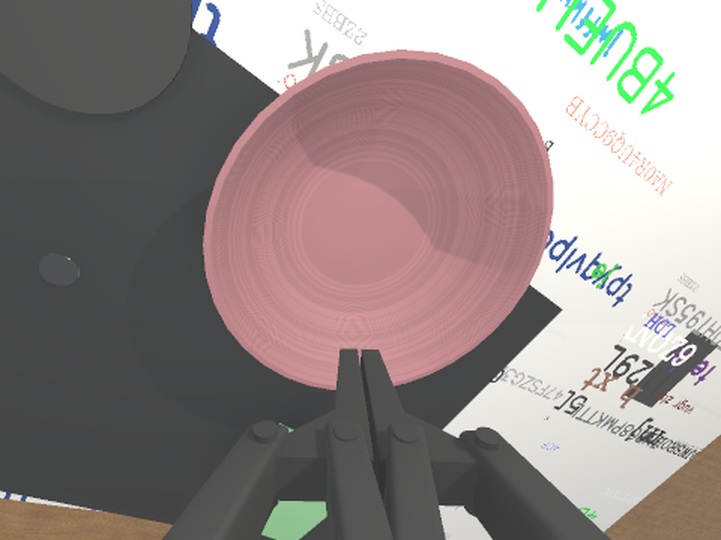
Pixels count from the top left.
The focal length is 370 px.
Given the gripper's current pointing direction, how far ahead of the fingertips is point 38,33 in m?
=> 0.076m
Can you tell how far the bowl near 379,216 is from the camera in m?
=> 0.217m
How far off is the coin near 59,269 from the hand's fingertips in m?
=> 0.177m
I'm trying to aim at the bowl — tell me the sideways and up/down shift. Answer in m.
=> 0.020m to the right; 0.025m up
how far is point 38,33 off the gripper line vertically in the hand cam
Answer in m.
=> 0.106m up
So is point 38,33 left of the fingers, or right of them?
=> left
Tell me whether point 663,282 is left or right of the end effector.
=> right
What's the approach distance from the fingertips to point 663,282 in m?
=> 0.186m
